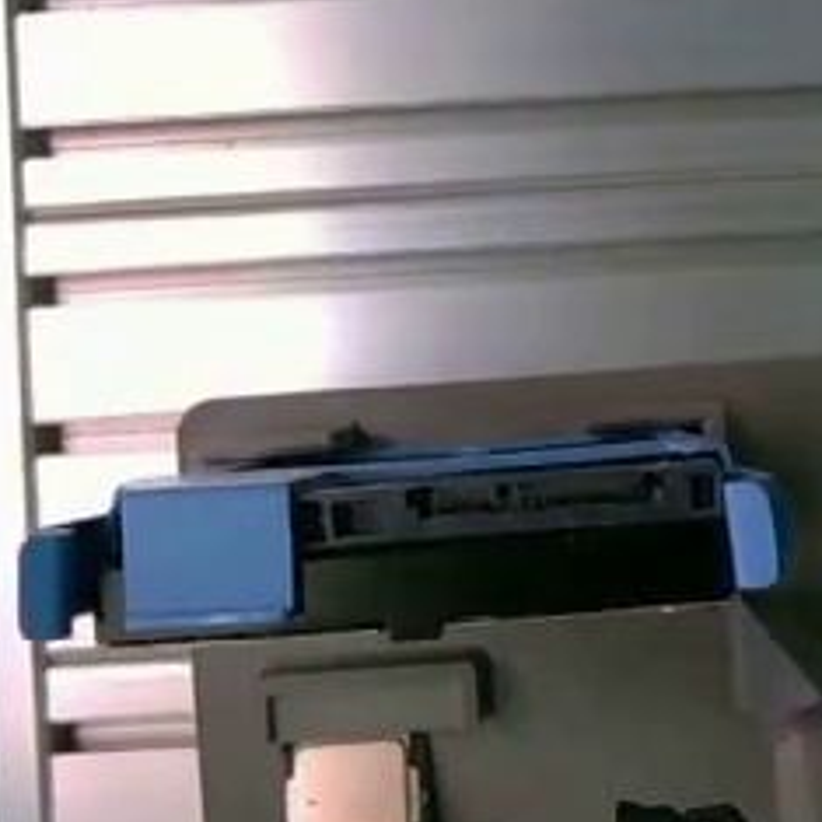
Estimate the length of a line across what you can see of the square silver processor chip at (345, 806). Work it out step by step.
Physical span ≈ 3.3 cm
Opposite edges: (288, 806), (417, 806)
Span in pixels = 417 - 288 = 129 px
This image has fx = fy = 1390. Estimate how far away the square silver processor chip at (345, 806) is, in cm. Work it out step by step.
Depth = focal length · physical span / span in pixels = 1390 · 3.3 / 129 = 35.6 cm
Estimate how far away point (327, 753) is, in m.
0.353
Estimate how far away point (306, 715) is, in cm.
35.2
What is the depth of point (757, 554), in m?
0.208
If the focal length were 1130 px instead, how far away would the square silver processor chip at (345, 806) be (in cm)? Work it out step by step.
Depth = focal length · physical span / span in pixels = 1130 · 3.3 / 129 = 28.9 cm
